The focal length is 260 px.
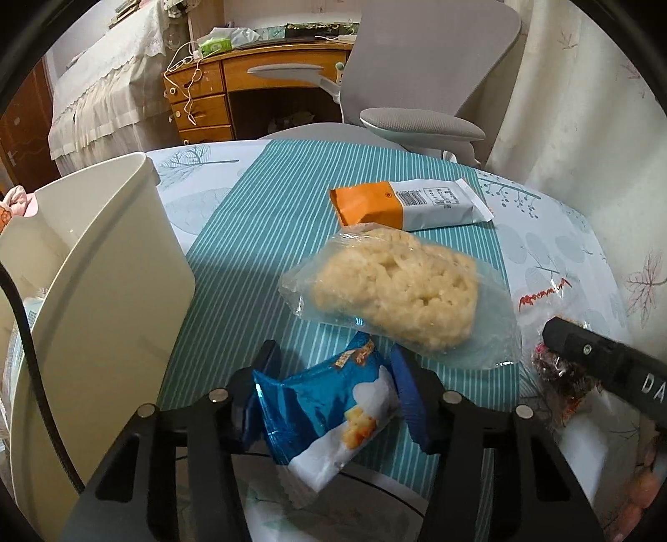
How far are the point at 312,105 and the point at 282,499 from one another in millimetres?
1527

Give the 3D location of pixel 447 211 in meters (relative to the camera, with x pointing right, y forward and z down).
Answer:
(0.084, 0.167, -0.051)

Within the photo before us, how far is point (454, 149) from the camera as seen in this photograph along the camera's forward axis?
1.061ft

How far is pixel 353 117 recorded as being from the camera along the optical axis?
66.2 cm

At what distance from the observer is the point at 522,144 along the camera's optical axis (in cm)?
28.3

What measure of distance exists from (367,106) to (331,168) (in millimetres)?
528

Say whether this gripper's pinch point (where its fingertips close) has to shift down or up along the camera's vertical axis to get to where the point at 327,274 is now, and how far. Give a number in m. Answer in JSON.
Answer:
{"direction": "up", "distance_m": 0.038}

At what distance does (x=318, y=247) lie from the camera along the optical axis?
162mm

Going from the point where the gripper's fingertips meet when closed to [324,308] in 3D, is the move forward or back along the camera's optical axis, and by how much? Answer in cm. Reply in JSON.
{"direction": "back", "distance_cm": 1.9}

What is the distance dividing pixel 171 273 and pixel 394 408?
0.122 metres

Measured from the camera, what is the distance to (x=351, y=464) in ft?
0.310

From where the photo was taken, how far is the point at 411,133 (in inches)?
9.44

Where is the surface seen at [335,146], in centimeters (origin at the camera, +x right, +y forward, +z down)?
(0.4, 24.1, -14.2)

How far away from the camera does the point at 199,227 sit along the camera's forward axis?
0.176 meters

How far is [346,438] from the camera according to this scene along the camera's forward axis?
0.076 metres

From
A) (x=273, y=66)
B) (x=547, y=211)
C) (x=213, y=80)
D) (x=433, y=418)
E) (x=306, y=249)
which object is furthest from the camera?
(x=213, y=80)

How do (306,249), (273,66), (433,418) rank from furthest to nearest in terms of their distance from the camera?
(273,66), (306,249), (433,418)

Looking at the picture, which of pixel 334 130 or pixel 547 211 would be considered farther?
pixel 334 130

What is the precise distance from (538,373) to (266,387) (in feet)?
0.508

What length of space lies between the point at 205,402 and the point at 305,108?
1.508m

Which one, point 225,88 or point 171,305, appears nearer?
point 171,305

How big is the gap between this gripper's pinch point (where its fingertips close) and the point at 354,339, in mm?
21

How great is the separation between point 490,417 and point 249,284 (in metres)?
0.137

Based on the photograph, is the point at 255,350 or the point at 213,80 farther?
the point at 213,80

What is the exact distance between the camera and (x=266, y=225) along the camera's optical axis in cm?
17.4

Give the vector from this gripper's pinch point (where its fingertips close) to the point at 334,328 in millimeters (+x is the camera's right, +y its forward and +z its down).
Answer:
(2, 2, -11)

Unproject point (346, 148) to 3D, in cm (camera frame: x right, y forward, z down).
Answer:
(1.5, 23.8, -13.8)
